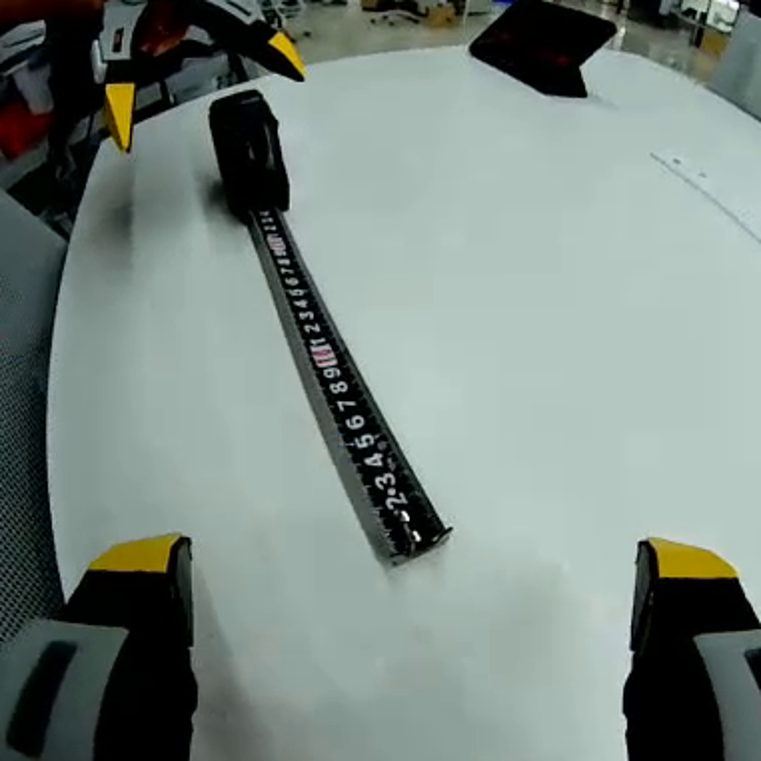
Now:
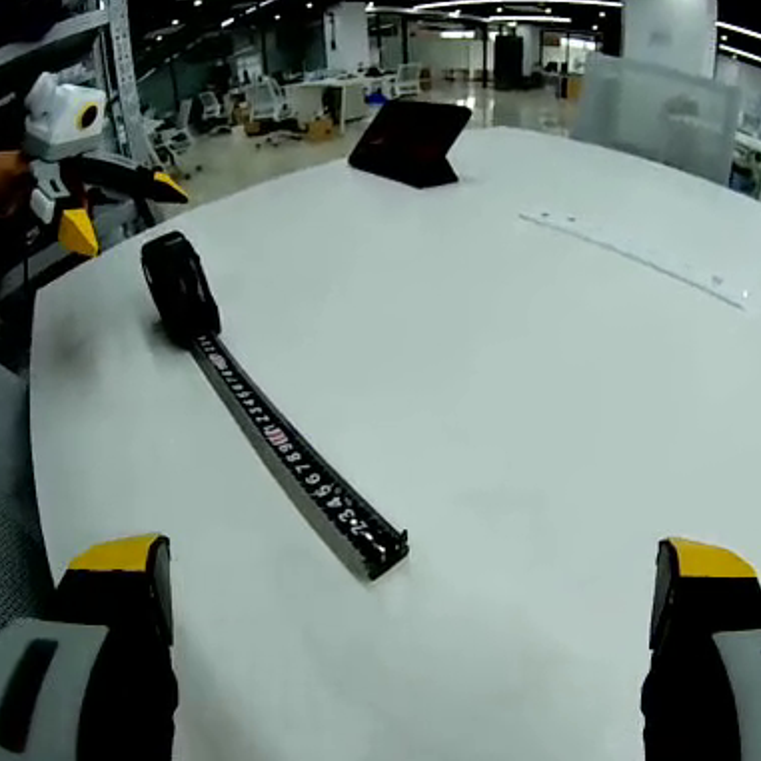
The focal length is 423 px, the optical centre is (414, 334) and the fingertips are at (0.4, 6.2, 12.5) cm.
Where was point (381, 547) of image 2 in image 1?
[416, 534]
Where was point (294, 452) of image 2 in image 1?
[340, 381]
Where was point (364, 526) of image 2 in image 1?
[403, 501]
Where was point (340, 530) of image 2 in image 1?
[373, 500]
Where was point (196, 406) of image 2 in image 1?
[244, 293]
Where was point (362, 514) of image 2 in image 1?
[404, 484]
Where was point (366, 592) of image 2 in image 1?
[386, 577]
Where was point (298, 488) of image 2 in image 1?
[335, 431]
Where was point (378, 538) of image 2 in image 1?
[416, 521]
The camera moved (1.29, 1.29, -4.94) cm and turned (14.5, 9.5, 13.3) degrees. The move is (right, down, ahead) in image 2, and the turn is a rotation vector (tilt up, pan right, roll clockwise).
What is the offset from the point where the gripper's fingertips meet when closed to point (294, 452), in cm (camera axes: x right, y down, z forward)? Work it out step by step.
Same point in image 1: (340, 381)
Lens distortion: too large to triangulate
Depth by eye: about 22.5 cm
Right of the camera: about -6.7 cm
Down from the camera: about 6.7 cm
From the fingertips = (right, down, depth) - fingertips = (-6.7, 6.7, 22.5) - (0.4, 6.2, 12.5) = (-7.1, 0.5, 10.0) cm
Would closing now pinch that exact spot? no
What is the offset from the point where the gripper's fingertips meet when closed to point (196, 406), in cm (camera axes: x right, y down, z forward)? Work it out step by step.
Same point in image 1: (244, 293)
Lens distortion: too large to triangulate
Depth by eye: about 27.0 cm
Right of the camera: about -15.5 cm
Down from the camera: about 5.2 cm
From the fingertips = (right, down, depth) - fingertips = (-15.5, 5.2, 27.0) - (0.4, 6.2, 12.5) = (-15.9, -1.0, 14.5) cm
Would closing now pinch that exact spot? no
